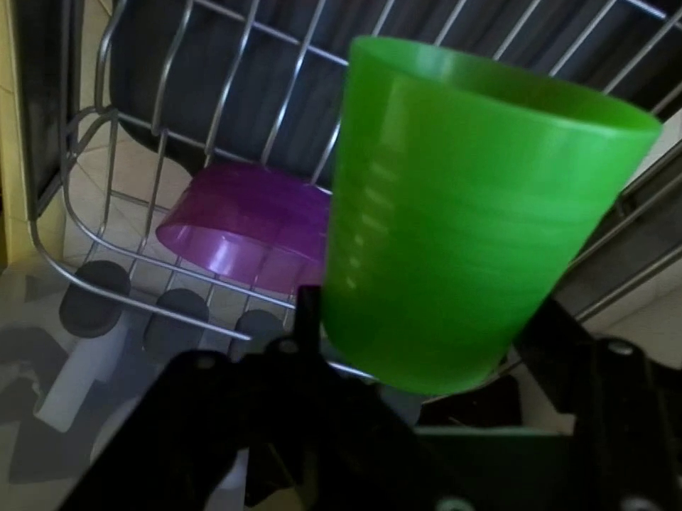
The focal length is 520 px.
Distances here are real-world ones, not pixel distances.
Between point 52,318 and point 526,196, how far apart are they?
1.710ft

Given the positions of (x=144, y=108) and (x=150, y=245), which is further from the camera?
(x=150, y=245)

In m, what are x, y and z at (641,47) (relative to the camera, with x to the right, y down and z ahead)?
(0.153, -0.106, 0.272)

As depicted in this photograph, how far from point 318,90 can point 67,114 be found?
144mm

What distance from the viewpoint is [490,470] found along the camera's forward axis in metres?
0.087

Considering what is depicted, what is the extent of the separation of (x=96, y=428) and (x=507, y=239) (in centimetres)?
46.6

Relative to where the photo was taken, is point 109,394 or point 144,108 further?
point 109,394

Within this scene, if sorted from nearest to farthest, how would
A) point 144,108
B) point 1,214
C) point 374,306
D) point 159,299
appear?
point 374,306 < point 144,108 < point 159,299 < point 1,214

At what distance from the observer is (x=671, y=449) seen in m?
0.085

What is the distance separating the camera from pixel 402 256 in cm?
11.7

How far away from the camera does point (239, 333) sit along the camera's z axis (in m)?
0.364

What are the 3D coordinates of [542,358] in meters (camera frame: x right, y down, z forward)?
(0.055, 0.028, 0.145)

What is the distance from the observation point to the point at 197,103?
0.314 metres

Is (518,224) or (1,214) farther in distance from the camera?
(1,214)

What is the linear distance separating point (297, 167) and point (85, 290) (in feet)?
0.570

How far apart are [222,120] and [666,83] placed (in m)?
0.250

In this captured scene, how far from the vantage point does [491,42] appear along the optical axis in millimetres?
279

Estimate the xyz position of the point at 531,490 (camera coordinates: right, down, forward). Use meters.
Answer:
(0.030, 0.037, 0.084)

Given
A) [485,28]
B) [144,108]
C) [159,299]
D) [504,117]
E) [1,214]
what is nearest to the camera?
[504,117]

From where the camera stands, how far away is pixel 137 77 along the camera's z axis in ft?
1.001

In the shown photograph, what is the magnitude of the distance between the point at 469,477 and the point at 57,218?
504 millimetres

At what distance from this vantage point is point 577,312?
353 millimetres

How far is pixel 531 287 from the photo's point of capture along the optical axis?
0.122 metres
